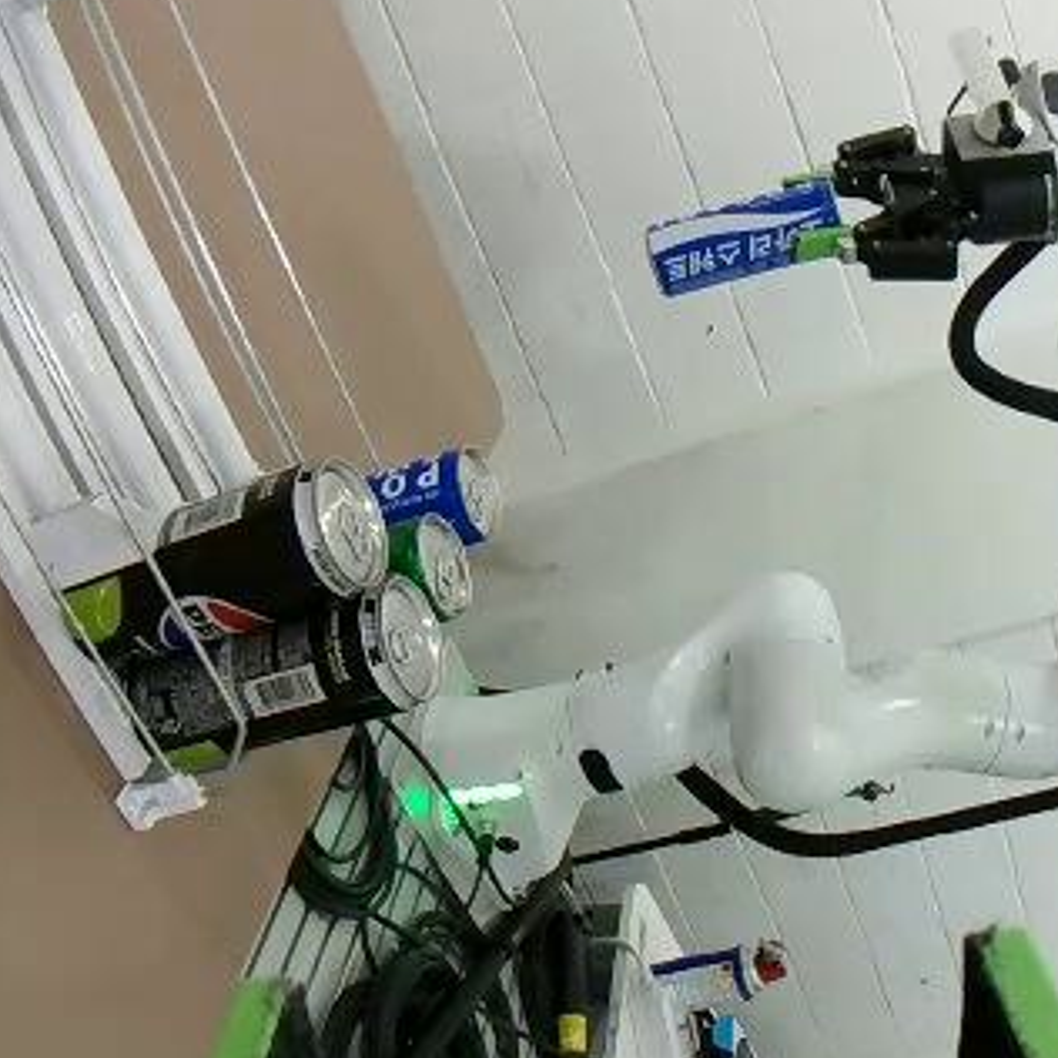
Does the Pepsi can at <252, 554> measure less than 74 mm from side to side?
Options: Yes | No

Yes

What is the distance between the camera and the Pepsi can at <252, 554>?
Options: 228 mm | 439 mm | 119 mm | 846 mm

439 mm

